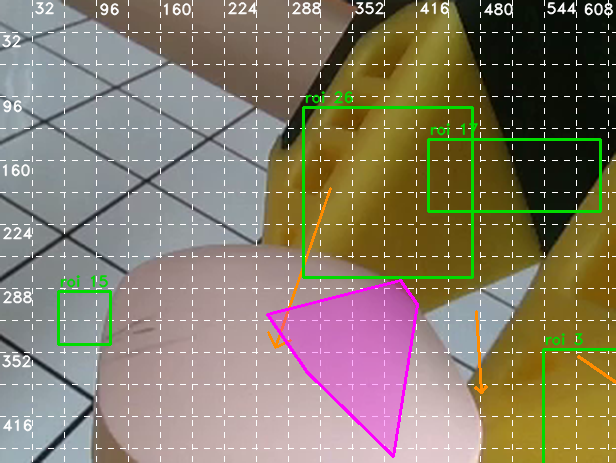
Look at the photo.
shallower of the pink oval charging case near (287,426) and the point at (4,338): The pink oval charging case near (287,426).
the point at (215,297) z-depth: 9 cm.
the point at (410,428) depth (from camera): 8 cm.
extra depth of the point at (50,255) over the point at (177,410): 42 cm.
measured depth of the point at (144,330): 8 cm.
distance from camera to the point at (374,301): 9 cm.
